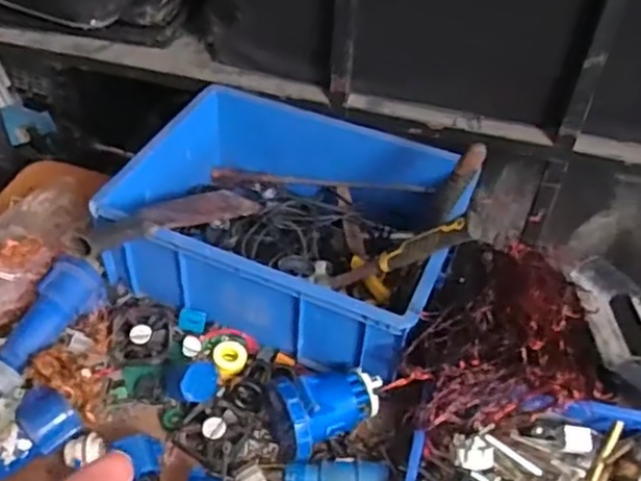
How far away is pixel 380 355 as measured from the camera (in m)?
0.921

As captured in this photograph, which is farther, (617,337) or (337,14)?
(337,14)

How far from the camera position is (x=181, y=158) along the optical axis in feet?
3.735

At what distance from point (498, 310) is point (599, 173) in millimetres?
754

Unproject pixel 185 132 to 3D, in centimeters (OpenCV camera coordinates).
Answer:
(-22.3, -17.8, 114.3)

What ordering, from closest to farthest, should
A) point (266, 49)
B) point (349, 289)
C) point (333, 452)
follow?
point (333, 452) → point (349, 289) → point (266, 49)

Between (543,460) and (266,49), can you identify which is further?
(266,49)

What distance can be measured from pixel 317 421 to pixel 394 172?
512 mm

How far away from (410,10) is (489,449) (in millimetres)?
661

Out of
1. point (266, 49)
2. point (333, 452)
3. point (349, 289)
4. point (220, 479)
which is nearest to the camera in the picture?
point (220, 479)

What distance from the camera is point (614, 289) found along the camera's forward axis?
1.019 metres

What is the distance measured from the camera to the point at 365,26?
3.644 ft

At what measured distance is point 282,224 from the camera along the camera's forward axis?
112.5cm

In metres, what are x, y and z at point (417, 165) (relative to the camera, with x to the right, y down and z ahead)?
(0.167, -0.130, 1.199)

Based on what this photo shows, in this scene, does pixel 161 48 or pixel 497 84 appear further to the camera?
pixel 161 48

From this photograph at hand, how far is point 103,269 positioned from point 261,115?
0.387 metres

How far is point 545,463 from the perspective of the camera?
850 millimetres

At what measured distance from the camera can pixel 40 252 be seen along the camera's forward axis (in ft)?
3.259

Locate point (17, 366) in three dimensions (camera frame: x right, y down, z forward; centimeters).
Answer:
(-40.5, 16.9, 91.7)

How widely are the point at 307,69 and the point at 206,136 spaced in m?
0.211

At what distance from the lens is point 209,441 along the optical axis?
902mm

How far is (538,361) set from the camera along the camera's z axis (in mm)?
828

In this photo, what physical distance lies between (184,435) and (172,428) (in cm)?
2.3
